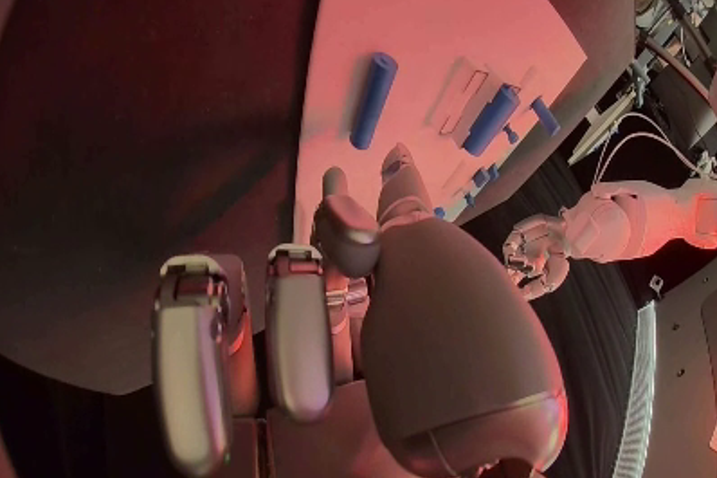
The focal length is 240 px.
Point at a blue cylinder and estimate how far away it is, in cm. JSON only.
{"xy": [382, 69], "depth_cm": 11.0}
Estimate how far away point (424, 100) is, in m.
0.17
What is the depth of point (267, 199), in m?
0.16
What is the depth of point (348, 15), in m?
0.09
